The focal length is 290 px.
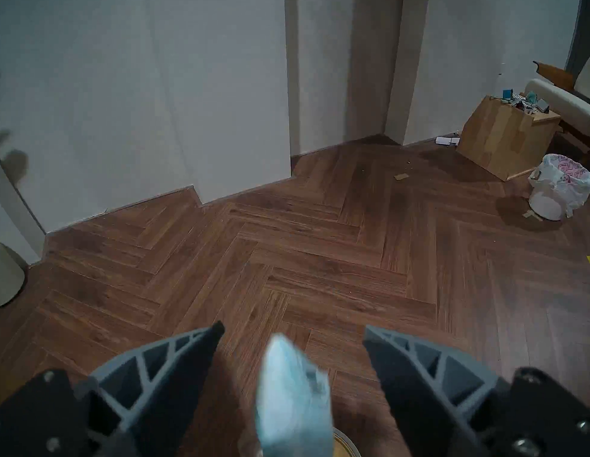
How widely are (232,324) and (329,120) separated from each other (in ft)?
4.254

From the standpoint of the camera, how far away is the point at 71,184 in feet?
4.128

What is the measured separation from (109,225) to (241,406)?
1.073m

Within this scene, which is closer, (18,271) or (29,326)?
(29,326)

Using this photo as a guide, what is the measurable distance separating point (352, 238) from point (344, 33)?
1.063 m

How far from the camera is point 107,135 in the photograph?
1226mm

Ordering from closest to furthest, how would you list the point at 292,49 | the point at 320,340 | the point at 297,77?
the point at 320,340
the point at 292,49
the point at 297,77

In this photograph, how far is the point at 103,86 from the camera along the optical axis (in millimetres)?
1107

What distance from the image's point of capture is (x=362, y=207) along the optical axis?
1376 millimetres

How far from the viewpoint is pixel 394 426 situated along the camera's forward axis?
2.290ft

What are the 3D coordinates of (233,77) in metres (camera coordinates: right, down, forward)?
(-0.245, -0.607, 1.158)

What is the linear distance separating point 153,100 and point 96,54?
0.968 feet

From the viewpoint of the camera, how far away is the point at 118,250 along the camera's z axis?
1208 millimetres

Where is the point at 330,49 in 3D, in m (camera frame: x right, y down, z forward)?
(0.183, -0.922, 1.468)

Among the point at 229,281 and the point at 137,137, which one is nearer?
the point at 229,281

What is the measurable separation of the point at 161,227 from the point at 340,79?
3.995 ft

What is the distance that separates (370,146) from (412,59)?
0.539 meters

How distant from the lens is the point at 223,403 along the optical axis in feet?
2.470

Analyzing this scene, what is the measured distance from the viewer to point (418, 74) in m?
1.563

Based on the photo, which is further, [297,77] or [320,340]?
[297,77]

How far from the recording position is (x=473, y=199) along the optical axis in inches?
55.87

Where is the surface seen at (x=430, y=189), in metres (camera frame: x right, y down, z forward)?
(0.701, -0.208, 1.481)

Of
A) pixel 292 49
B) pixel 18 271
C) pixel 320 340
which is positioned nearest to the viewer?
pixel 320 340
